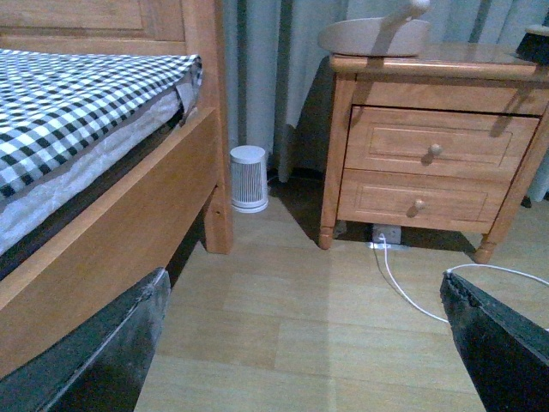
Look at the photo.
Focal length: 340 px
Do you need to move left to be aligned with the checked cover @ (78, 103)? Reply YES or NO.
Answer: YES
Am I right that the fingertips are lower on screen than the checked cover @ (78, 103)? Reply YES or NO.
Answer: YES
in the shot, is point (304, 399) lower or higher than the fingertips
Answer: lower
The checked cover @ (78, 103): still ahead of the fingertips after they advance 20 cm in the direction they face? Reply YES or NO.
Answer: YES
